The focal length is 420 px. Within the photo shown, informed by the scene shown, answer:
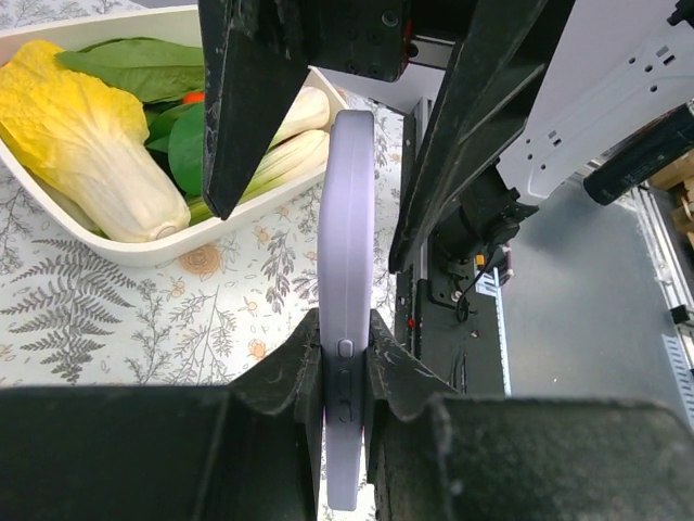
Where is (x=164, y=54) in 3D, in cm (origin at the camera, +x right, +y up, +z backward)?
(-21.2, 24.1, -48.3)

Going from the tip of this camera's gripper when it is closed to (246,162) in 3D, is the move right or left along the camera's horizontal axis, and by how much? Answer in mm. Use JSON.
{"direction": "left", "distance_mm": 33}

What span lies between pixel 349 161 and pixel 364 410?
6.8cm

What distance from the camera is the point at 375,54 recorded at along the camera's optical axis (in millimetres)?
157

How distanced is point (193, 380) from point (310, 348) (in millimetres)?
329

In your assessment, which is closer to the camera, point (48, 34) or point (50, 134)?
point (50, 134)

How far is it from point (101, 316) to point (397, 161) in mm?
457

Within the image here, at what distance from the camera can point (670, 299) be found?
765 millimetres

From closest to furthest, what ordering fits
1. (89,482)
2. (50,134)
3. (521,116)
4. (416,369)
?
(89,482)
(416,369)
(521,116)
(50,134)

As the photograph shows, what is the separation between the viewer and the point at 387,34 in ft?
0.48

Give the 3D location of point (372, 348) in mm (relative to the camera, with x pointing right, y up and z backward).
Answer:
(6, -21, -106)

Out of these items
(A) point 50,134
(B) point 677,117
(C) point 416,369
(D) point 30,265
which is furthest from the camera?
(B) point 677,117

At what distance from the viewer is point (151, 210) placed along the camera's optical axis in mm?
352

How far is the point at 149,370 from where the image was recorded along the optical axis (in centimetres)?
38.1

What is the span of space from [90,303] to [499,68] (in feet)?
1.33

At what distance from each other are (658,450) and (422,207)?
0.09m

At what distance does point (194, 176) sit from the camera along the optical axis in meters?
0.41

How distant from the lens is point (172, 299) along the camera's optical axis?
42.0cm

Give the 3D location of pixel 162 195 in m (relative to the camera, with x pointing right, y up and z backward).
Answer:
(-0.161, 0.059, -0.362)

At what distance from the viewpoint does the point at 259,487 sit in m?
0.05

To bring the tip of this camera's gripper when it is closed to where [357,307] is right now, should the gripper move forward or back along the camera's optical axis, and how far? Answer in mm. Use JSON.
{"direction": "back", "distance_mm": 54}

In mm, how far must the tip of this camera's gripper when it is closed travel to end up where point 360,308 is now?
54

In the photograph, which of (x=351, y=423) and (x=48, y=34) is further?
(x=48, y=34)

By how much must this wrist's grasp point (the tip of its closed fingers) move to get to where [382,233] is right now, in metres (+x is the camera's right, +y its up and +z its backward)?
(0.047, 0.060, -0.421)

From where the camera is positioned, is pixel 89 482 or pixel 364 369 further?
pixel 364 369

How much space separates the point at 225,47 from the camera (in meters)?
0.12

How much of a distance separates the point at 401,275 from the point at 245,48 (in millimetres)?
460
